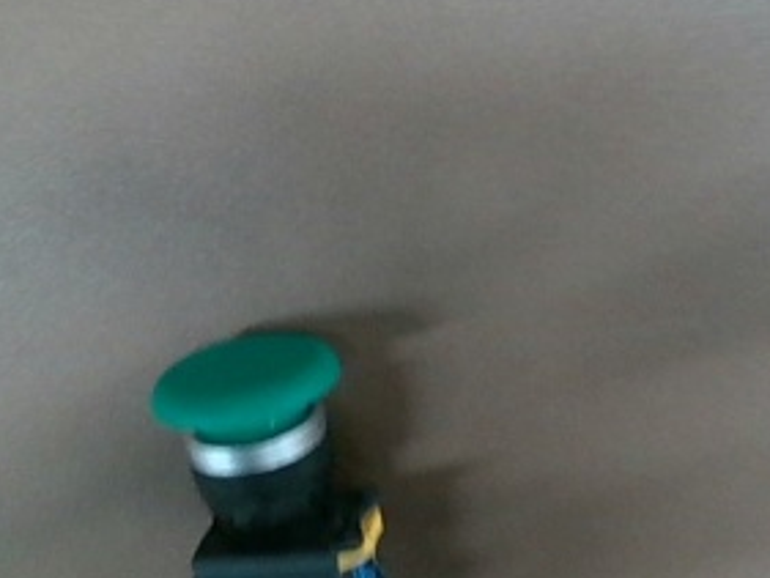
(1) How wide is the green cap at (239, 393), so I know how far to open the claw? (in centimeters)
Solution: 3.8 cm
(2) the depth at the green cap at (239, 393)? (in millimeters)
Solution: 217 mm
